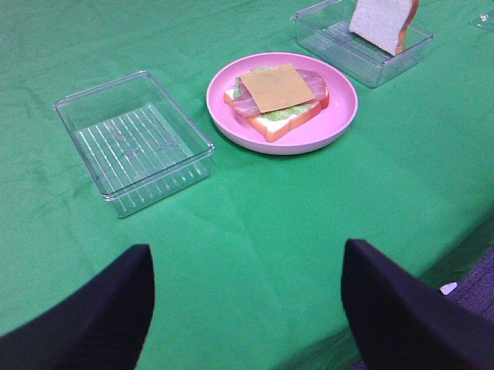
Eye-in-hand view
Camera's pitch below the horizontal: 51°
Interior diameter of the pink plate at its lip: 20.0 centimetres
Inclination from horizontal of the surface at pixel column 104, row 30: 0°
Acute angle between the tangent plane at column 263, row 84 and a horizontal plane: 1°
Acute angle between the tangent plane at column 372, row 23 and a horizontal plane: 84°
